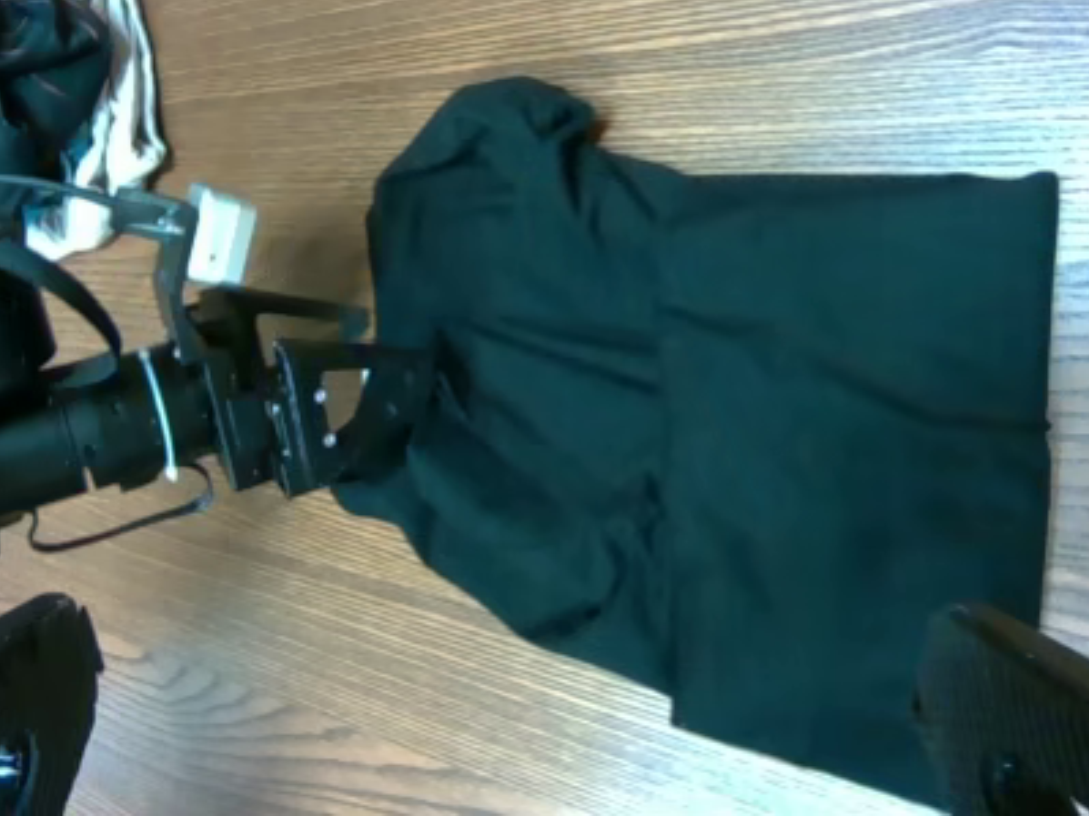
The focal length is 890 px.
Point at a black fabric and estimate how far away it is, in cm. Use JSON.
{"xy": [721, 476], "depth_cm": 38.9}
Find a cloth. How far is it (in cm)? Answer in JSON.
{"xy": [115, 159], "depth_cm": 57.2}
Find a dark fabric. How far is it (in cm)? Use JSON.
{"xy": [1, 50], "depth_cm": 52.5}
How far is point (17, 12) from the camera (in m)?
0.535
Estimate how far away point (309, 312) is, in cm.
47.8
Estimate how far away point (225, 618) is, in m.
0.570
